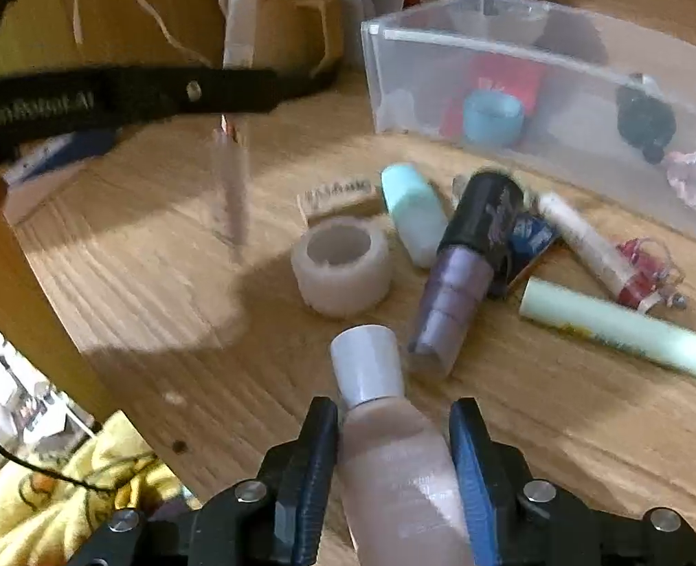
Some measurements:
Guess how far the spot at x=93, y=460 is from the lens. Give it in inches.
14.8
Depth of the spot at x=253, y=144 from the viewer in inches?
11.9
The spot at x=429, y=122 farther than the spot at x=617, y=358 by in inches?
4.5
Distance between the spot at x=682, y=343 and the spot at x=424, y=51 please
Give it in inches.
7.8
